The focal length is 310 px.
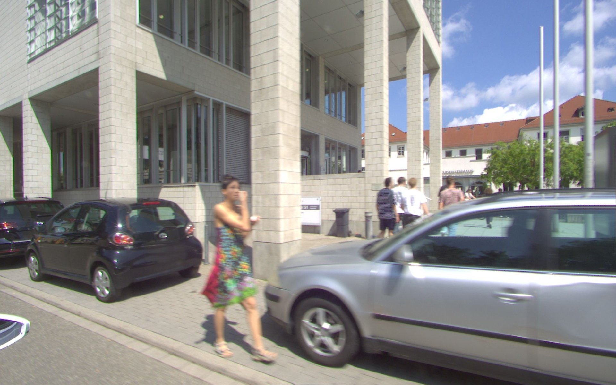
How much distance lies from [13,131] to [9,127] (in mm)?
202

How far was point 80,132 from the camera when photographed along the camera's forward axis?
15.7 metres

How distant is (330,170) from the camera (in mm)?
19422

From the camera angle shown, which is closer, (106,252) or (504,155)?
(106,252)

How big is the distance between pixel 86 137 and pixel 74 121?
2.77ft

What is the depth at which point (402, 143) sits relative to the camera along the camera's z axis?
57840 mm

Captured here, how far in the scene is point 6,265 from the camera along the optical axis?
22.8ft

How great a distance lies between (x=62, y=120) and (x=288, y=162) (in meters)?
14.1

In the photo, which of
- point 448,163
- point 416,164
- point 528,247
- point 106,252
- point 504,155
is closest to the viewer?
point 528,247

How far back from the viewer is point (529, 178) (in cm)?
2268

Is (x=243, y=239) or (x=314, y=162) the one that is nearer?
(x=243, y=239)

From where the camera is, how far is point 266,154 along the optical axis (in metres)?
5.50

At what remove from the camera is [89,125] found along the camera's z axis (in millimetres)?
14736

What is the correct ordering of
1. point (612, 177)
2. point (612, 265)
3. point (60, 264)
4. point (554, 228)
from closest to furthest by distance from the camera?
point (554, 228)
point (612, 265)
point (60, 264)
point (612, 177)

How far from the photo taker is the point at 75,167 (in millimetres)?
16840

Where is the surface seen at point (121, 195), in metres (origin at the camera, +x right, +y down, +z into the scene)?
(-4.98, -0.07, 8.37)

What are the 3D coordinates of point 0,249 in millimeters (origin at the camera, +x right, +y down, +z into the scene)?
(-6345, 1005, 6489)

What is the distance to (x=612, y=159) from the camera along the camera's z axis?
5640 mm

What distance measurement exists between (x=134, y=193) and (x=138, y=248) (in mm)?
4622

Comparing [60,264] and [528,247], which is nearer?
[528,247]

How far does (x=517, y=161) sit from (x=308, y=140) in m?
13.5

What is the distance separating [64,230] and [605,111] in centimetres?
6157

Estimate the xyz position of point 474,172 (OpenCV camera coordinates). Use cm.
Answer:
(2229, -331, 4227)
